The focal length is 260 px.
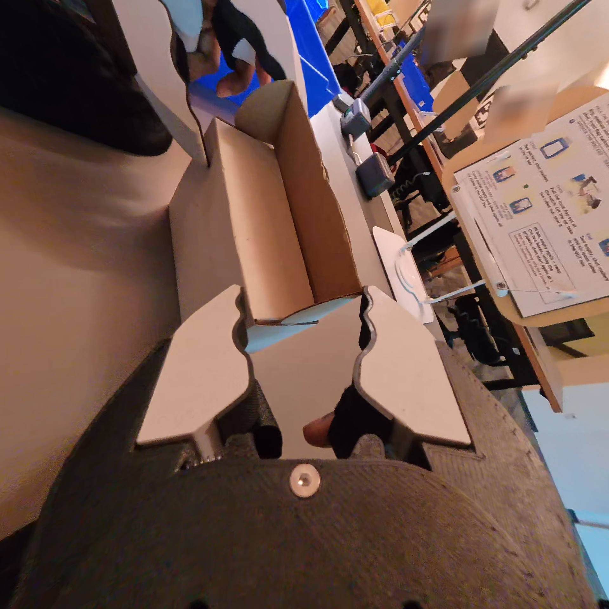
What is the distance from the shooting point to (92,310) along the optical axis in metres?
0.179

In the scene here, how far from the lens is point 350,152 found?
24.25 inches

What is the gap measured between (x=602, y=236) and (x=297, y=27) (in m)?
0.587

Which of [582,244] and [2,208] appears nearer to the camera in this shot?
[2,208]

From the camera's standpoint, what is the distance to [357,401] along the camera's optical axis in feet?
0.243

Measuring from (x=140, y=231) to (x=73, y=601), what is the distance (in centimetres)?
23.8

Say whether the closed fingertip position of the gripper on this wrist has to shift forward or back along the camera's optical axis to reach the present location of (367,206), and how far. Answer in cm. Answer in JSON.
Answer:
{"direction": "forward", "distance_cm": 43.1}

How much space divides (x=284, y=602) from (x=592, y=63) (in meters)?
5.609

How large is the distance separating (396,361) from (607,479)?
202.08 inches

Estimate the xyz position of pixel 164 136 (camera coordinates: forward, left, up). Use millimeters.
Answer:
(253, 138, 167)

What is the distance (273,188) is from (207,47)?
126 mm

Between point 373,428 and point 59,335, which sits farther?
point 59,335

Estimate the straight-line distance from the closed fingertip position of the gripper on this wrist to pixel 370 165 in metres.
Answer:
0.548

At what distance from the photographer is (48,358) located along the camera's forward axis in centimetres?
15.6

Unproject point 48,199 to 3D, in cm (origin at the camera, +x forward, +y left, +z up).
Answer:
(18.4, 18.5, 7.5)

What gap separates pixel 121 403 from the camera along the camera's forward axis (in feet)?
0.223

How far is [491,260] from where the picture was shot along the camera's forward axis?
43.0 centimetres

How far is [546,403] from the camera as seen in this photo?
348.8 centimetres

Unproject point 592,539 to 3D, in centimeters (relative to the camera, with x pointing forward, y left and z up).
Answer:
(318.8, -359.5, -292.6)

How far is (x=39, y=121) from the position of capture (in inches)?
7.79

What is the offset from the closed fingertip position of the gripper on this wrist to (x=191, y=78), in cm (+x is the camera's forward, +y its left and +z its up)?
(6.7, 9.3, 17.9)

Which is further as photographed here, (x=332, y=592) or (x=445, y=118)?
(x=445, y=118)

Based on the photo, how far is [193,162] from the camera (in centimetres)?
20.1

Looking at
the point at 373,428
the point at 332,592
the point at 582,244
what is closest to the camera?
the point at 332,592

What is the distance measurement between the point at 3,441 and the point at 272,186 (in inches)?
8.46

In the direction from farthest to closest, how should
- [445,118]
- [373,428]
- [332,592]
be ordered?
[445,118]
[373,428]
[332,592]

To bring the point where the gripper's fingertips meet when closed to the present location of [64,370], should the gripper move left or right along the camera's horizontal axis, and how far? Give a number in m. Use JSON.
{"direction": "left", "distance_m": 0.149}
